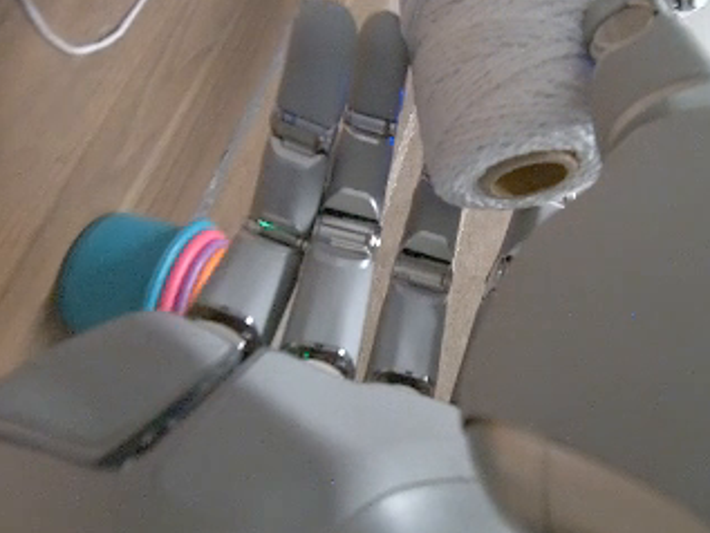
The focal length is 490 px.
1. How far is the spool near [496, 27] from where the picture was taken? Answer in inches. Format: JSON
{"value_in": 4.2}
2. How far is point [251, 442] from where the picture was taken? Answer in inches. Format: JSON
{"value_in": 2.5}
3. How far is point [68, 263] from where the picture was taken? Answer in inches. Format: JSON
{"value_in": 9.4}
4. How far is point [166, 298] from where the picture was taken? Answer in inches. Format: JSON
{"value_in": 9.0}
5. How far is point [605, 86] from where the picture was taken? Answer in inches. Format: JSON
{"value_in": 3.4}
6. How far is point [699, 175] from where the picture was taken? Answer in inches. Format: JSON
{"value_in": 2.4}
